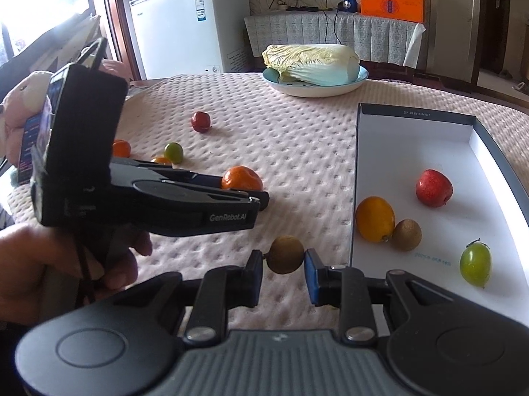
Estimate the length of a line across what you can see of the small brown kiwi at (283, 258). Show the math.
Real span ≈ 2.1 cm
Endpoints: (275, 272), (296, 238)
Span in the image = √((296 − 275)² + (272 − 238)²) = 40 px
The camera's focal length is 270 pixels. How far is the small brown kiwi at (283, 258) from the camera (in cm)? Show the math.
Distance from the camera = focal length × real span ÷ span in the image = 270 × 2.1 ÷ 40 = 14.2 cm
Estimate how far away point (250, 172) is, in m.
0.255
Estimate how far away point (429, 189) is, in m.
0.221
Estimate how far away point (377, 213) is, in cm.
20.1
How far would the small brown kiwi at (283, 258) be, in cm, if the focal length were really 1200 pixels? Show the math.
Distance from the camera = focal length × real span ÷ span in the image = 1200 × 2.1 ÷ 40 = 63.0 cm
